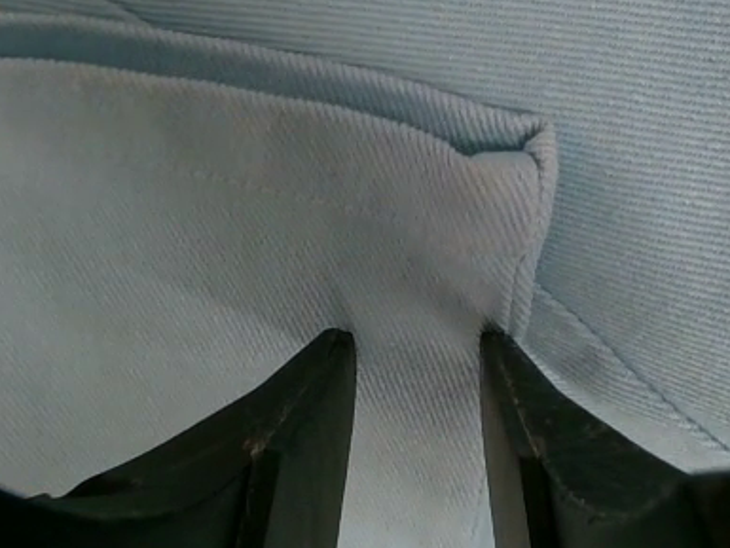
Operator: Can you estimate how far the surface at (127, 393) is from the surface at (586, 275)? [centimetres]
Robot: 10.6 centimetres
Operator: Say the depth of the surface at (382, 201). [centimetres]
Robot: 13.4 centimetres
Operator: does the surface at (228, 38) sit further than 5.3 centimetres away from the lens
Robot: Yes
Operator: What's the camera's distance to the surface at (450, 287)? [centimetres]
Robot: 13.8 centimetres
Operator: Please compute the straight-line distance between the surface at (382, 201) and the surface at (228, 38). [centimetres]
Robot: 3.8 centimetres
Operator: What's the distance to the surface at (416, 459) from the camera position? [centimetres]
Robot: 16.3 centimetres
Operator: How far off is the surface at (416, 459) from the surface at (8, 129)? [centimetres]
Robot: 10.5 centimetres
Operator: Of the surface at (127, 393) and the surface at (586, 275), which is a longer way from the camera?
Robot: The surface at (127, 393)
